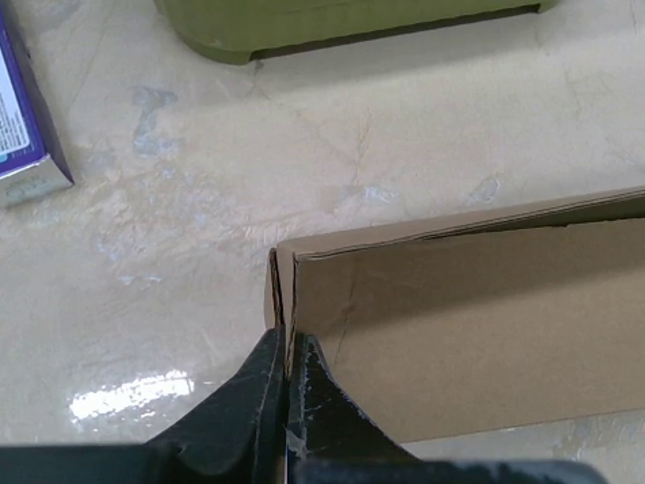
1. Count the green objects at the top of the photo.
There is one green object.
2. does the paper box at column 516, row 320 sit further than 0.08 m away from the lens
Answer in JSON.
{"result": true}
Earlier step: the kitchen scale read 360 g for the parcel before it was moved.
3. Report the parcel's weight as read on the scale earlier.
The scale read 360 g for the parcel.
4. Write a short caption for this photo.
Gripper at the corner of a brown cardboard box
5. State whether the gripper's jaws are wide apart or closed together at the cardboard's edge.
The jaws are closed together at the cardboard's edge.
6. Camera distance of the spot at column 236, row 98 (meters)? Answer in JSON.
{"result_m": 0.381}
